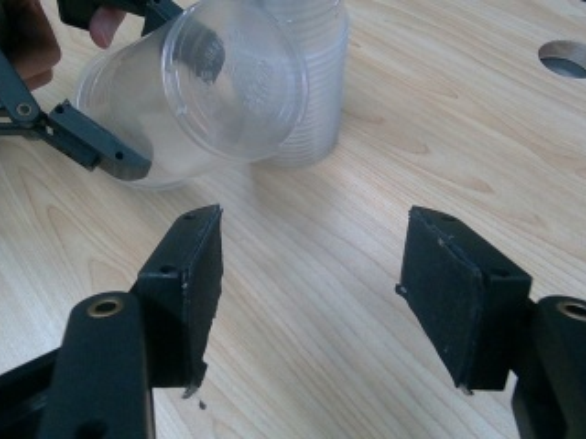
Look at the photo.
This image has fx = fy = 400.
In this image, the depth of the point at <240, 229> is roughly 261 millimetres.
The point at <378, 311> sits 231 millimetres from the camera.
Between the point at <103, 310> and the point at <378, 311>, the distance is 186 millimetres.
